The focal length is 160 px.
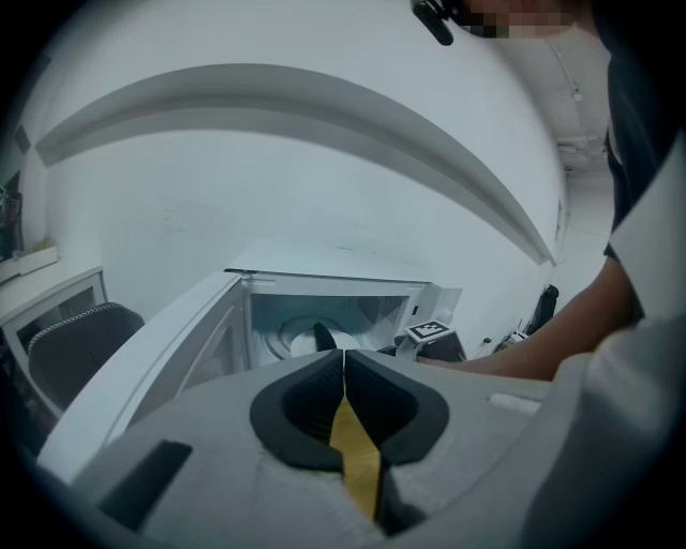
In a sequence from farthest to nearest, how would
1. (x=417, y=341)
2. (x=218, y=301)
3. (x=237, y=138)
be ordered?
(x=237, y=138) > (x=417, y=341) > (x=218, y=301)

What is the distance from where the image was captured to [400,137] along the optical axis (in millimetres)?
524

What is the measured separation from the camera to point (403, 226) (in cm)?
64.0

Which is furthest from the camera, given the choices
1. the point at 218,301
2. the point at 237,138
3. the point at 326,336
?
the point at 237,138

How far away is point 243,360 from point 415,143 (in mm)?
864

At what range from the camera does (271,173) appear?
45.8 cm

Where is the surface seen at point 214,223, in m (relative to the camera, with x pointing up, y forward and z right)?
(0.164, 0.448, -0.435)

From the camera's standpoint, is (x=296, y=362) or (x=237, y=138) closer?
(x=296, y=362)

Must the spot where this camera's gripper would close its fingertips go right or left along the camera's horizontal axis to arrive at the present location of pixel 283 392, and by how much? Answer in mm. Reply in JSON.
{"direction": "left", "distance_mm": 34}

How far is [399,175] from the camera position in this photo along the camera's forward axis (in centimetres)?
57.3

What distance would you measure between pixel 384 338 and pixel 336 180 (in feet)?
1.707

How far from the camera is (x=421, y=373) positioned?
0.229 feet

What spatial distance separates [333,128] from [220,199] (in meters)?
0.463

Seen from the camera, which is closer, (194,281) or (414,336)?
(414,336)

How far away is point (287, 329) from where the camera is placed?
40.6cm

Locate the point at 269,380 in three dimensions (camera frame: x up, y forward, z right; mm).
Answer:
(-52, 65, -36)

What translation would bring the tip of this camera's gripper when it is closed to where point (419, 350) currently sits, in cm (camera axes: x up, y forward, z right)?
(-6.0, 10.0, 10.1)

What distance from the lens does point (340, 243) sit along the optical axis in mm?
588

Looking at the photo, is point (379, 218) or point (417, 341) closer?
point (417, 341)

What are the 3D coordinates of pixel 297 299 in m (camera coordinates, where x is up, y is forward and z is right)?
(-0.086, 0.491, -0.146)

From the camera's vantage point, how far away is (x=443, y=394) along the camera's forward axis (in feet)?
0.171

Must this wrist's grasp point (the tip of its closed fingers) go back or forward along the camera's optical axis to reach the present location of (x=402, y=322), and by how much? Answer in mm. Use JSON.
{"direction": "forward", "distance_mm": 221}

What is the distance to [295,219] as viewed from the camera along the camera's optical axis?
0.522m

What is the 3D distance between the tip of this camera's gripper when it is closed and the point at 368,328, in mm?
350

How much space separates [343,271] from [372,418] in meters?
0.205

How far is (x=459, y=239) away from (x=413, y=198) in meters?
0.379

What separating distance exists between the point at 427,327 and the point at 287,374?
247 millimetres
